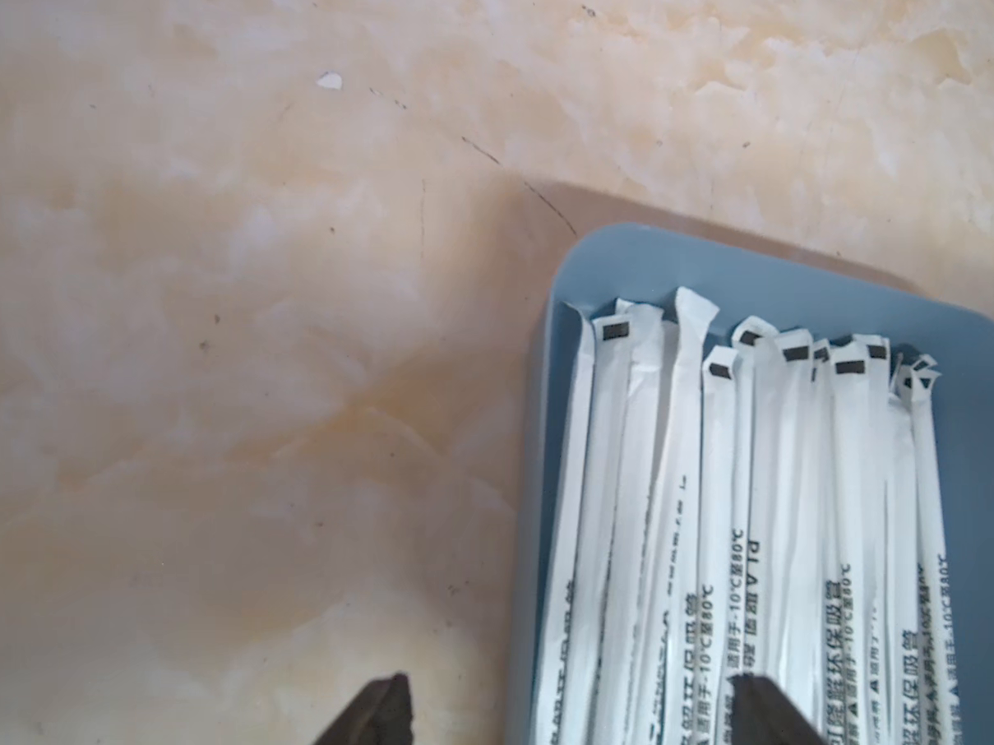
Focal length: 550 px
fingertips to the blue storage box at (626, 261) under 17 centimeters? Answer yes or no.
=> yes
